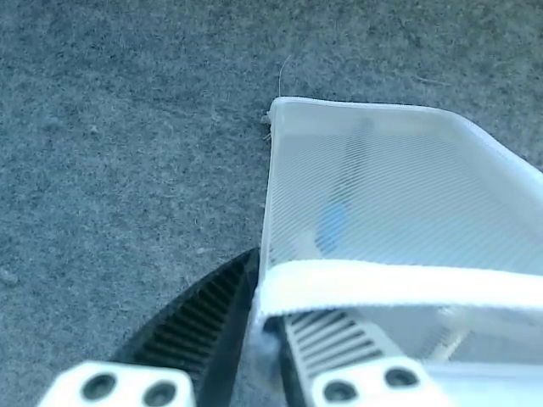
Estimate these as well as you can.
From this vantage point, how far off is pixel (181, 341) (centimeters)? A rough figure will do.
Approximately 9 centimeters.
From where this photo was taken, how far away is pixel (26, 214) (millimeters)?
I'd say 271 millimeters.
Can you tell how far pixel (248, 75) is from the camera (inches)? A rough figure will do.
It's 10 inches away.
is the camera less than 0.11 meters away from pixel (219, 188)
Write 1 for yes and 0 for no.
0
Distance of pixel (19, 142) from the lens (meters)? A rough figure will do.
The depth is 0.27 meters.
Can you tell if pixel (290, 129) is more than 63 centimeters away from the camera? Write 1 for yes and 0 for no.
0
